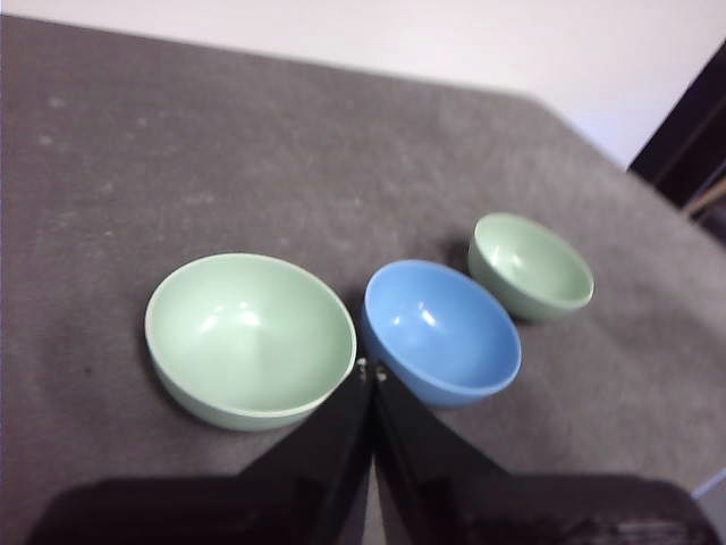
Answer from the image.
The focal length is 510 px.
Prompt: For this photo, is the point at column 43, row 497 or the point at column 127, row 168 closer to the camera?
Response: Going with the point at column 43, row 497.

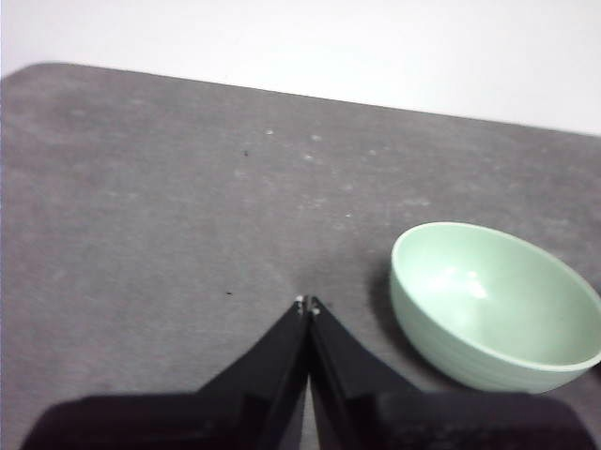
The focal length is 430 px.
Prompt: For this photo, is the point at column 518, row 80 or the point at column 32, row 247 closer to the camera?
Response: Going with the point at column 32, row 247.

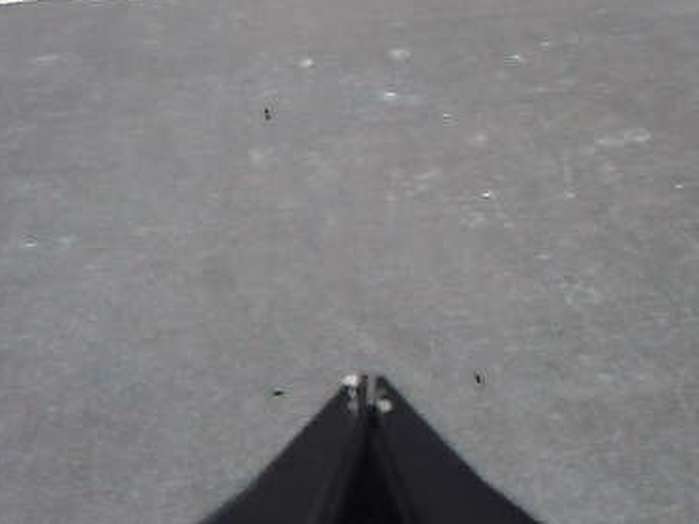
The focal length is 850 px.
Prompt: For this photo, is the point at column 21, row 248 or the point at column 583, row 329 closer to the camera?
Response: Going with the point at column 583, row 329.

